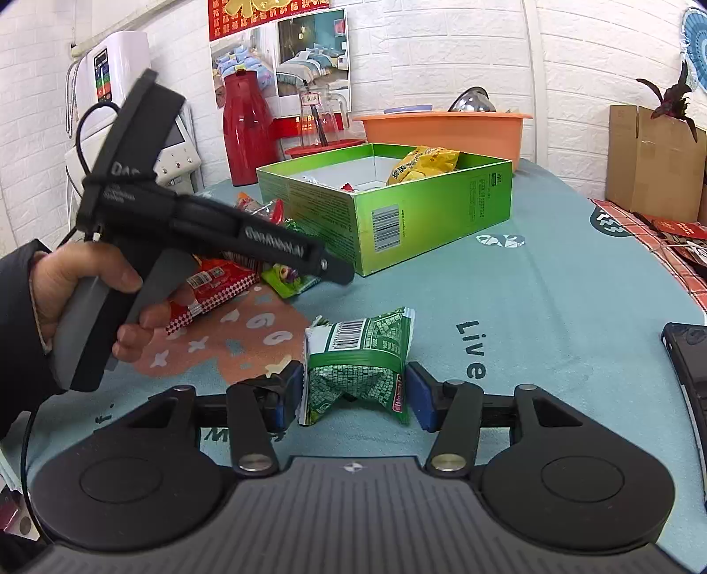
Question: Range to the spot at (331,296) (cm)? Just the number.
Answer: 25.0

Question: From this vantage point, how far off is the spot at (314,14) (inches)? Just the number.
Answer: 23.5

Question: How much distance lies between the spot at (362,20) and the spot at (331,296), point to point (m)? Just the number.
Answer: 0.741

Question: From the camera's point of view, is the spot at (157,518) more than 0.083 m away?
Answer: No.

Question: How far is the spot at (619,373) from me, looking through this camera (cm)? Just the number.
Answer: 13.6

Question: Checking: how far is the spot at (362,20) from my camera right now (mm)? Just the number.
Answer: 604

